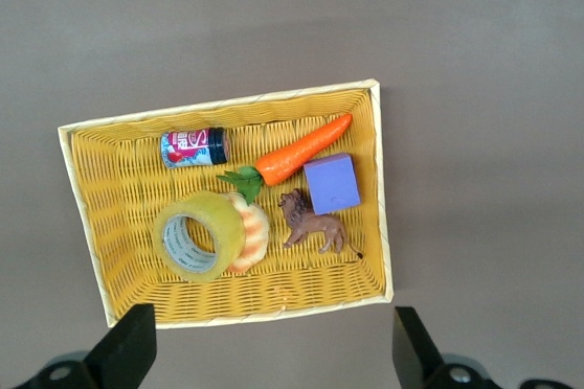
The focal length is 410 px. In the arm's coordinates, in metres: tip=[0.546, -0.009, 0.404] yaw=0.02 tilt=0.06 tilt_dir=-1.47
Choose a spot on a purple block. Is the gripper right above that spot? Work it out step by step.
Purple block: at (331, 178)
Spot straight below the gripper: (292, 164)
Offset right in the image ≈ 0.049 m
Offset up in the image ≈ -0.014 m
Image right, in the arm's axes = (cos(yaw), sin(yaw)) = (cos(0.02), sin(0.02)) = (1.000, 0.020)
Image up, in the arm's axes = (-sin(yaw), cos(yaw)) = (-0.020, 1.000)
Move = offset right × image right + offset up × image up = 0.049 × (1.000, 0.020) + (-0.014) × (-0.020, 1.000) = (0.049, -0.013) m
Target = tip + move = (0.546, -0.009) + (0.049, -0.013) = (0.595, -0.022) m
Length of the move = √(0.049² + (-0.013)²) = 0.051 m
Lined up (within 0.02 m)? 0.051 ≥ 0.02, so no
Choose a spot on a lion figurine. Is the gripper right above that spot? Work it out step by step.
Lion figurine: at (300, 219)
Spot straight below the gripper: (292, 164)
Offset right in the image ≈ 0.009 m
Offset up in the image ≈ -0.076 m
Image right, in the arm's axes = (cos(yaw), sin(yaw)) = (cos(0.02), sin(0.02)) = (1.000, 0.020)
Image up, in the arm's axes = (-sin(yaw), cos(yaw)) = (-0.020, 1.000)
Move = offset right × image right + offset up × image up = 0.009 × (1.000, 0.020) + (-0.076) × (-0.020, 1.000) = (0.011, -0.076) m
Target = tip + move = (0.546, -0.009) + (0.011, -0.076) = (0.557, -0.085) m
Length of the move = √(0.011² + (-0.076)²) = 0.077 m
Lined up (within 0.02 m)? 0.077 ≥ 0.02, so no
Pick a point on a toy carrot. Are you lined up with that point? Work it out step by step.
Toy carrot: at (277, 164)
Spot straight below the gripper: (292, 164)
Offset right in the image ≈ -0.019 m
Offset up in the image ≈ 0.000 m
Image right, in the arm's axes = (cos(yaw), sin(yaw)) = (cos(0.02), sin(0.02)) = (1.000, 0.020)
Image up, in the arm's axes = (-sin(yaw), cos(yaw)) = (-0.020, 1.000)
Move = offset right × image right + offset up × image up = -0.019 × (1.000, 0.020) + 0.000 × (-0.020, 1.000) = (-0.019, 0.000) m
Target = tip + move = (0.546, -0.009) + (-0.019, 0.000) = (0.527, -0.009) m
Length of the move = √((-0.019)² + 0.000²) = 0.019 m
Lined up (within 0.02 m)? 0.019 < 0.02, so yes
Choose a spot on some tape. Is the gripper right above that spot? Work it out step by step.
Tape: at (196, 266)
Spot straight below the gripper: (292, 164)
Offset right in the image ≈ -0.130 m
Offset up in the image ≈ -0.132 m
Image right, in the arm's axes = (cos(yaw), sin(yaw)) = (cos(0.02), sin(0.02)) = (1.000, 0.020)
Image up, in the arm's axes = (-sin(yaw), cos(yaw)) = (-0.020, 1.000)
Move = offset right × image right + offset up × image up = -0.130 × (1.000, 0.020) + (-0.132) × (-0.020, 1.000) = (-0.127, -0.135) m
Target = tip + move = (0.546, -0.009) + (-0.127, -0.135) = (0.419, -0.144) m
Length of the move = √((-0.127)² + (-0.135)²) = 0.185 m
Lined up (within 0.02 m)? 0.185 ≥ 0.02, so no
